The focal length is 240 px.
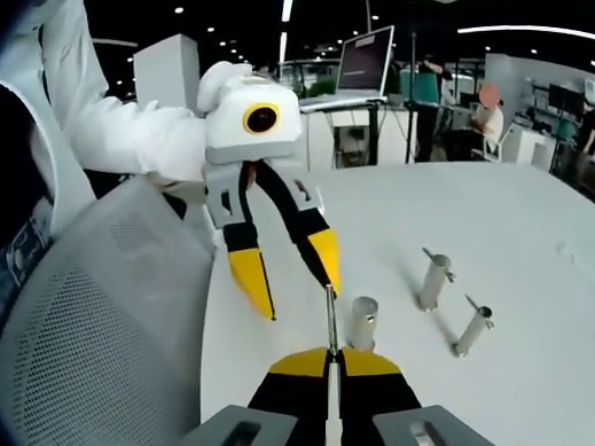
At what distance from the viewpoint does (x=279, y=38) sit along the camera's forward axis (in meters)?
4.103

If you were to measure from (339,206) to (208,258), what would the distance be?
24.1 centimetres

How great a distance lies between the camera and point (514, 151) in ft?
7.026

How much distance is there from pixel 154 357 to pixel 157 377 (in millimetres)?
22

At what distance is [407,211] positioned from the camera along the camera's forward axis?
0.397 m

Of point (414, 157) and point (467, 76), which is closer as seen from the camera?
point (414, 157)

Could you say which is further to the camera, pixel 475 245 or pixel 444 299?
pixel 475 245

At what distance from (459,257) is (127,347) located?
41.0 centimetres

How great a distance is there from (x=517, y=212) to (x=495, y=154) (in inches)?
100.62

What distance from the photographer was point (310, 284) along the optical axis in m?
0.278

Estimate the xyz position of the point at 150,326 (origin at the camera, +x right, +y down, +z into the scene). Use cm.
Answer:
(-16.1, 10.5, 20.9)

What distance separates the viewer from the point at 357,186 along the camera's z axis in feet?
1.649

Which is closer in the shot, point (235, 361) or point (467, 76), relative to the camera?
point (235, 361)

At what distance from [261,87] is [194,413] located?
300mm

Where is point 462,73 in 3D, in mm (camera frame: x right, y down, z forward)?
(3492, -3438, 3708)

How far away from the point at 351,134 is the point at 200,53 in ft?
13.869

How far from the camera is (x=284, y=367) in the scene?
83 millimetres

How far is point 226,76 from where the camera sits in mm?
160

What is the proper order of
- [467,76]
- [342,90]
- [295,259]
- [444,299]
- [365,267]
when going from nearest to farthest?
[444,299] < [365,267] < [295,259] < [342,90] < [467,76]

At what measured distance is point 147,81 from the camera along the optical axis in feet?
11.782

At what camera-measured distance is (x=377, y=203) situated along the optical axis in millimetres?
430

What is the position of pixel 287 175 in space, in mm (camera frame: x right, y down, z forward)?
(-9, -39, 200)

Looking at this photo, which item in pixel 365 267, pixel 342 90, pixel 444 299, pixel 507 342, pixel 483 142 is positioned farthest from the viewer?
pixel 483 142
